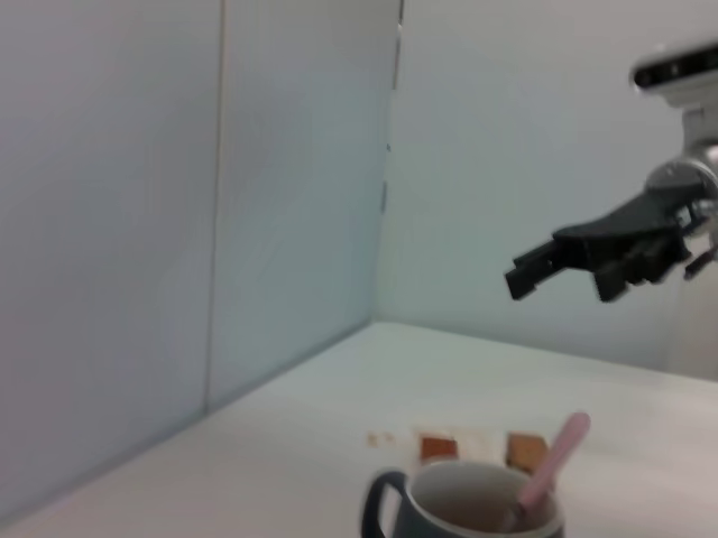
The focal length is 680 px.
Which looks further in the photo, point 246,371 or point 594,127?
point 594,127

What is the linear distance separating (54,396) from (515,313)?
2.004 ft

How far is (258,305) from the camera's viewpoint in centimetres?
68.5

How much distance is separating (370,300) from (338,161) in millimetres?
240

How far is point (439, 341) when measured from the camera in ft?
2.955

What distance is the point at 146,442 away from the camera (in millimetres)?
559

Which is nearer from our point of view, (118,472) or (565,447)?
(565,447)

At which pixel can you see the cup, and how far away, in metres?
[466, 508], 0.376 metres

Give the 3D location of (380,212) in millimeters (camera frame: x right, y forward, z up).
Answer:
(41, 938, 82)

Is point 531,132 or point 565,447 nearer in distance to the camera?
point 565,447

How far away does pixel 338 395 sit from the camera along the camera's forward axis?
0.696 m

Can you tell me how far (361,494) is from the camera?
0.510 m

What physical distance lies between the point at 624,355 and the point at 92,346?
2.158ft

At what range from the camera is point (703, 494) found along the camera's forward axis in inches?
21.39

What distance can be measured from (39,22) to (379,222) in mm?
580

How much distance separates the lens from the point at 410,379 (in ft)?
2.470

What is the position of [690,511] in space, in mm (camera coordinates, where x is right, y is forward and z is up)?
(254, 517, -180)

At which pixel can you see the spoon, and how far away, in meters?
(552, 460), 0.358 meters

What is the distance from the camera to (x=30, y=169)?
1.397 feet
